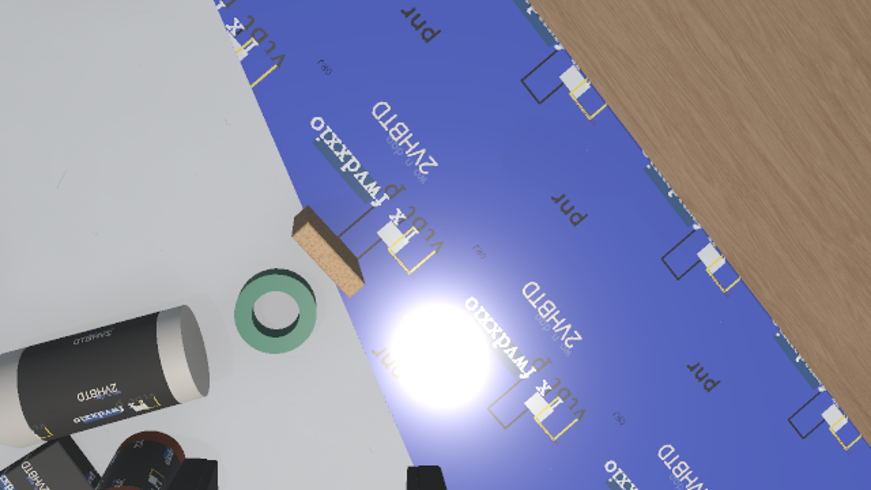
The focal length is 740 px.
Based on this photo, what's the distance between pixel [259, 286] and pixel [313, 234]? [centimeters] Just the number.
8.3
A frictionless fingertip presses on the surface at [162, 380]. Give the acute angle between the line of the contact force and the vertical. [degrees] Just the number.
9
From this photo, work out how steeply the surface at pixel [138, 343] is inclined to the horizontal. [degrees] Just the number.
41
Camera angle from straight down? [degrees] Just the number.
14
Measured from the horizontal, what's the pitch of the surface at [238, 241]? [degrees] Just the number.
0
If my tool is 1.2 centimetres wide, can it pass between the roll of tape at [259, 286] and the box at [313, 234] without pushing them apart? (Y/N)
Y
